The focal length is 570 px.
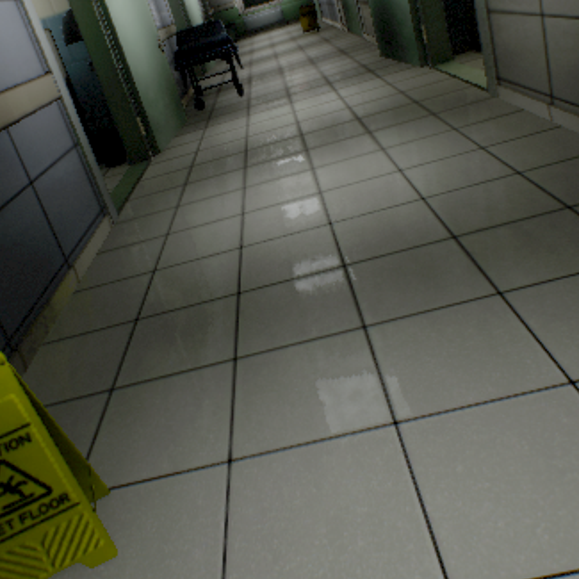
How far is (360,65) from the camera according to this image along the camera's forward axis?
6.99 m

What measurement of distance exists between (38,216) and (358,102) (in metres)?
3.35

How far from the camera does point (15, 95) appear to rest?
2.86 meters

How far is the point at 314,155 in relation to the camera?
418cm

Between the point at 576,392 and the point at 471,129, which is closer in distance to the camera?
the point at 576,392

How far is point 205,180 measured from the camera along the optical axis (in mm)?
4376

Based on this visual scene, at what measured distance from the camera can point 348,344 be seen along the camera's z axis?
212 cm

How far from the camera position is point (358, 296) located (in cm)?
237

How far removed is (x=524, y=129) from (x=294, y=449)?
268 cm

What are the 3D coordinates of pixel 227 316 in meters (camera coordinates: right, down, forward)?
(-0.28, 0.10, 2.51)

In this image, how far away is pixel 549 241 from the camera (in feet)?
7.72

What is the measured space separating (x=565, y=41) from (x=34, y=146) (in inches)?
119

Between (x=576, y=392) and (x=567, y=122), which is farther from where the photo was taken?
(x=567, y=122)

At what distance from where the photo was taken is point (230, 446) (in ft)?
6.05

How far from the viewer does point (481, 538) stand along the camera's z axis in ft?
4.61

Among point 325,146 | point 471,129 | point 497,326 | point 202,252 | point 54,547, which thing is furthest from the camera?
point 325,146

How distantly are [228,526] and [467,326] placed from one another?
3.31 ft

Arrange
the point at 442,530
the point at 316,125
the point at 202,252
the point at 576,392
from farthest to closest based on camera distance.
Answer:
1. the point at 316,125
2. the point at 202,252
3. the point at 576,392
4. the point at 442,530

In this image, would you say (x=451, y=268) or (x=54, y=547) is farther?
(x=451, y=268)

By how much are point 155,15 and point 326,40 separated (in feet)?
13.0

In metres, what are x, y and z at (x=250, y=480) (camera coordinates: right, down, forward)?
(-0.12, 0.52, 1.71)

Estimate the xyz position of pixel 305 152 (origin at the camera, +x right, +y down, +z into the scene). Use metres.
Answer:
(0.12, -1.08, 4.32)

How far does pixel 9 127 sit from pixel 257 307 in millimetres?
1673
